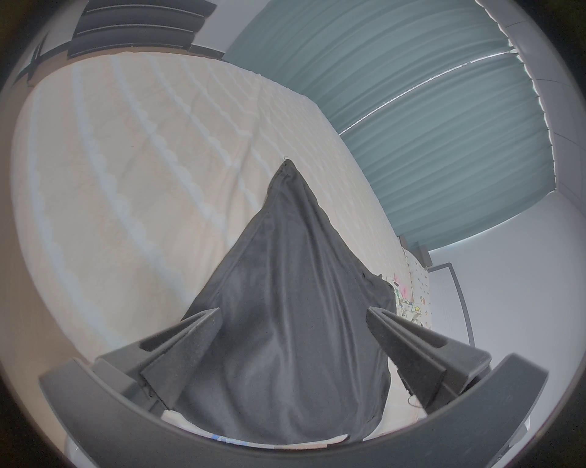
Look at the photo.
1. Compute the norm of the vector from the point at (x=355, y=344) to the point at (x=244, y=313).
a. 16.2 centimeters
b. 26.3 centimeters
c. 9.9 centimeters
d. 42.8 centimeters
b. 26.3 centimeters
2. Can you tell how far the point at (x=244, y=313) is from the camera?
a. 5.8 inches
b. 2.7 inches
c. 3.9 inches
a. 5.8 inches
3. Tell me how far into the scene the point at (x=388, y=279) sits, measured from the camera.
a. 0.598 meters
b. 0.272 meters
a. 0.598 meters
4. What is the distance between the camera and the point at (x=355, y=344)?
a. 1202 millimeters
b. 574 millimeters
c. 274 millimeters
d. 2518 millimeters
c. 274 millimeters
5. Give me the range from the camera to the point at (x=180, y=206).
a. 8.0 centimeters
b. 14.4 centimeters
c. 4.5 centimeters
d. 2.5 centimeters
b. 14.4 centimeters
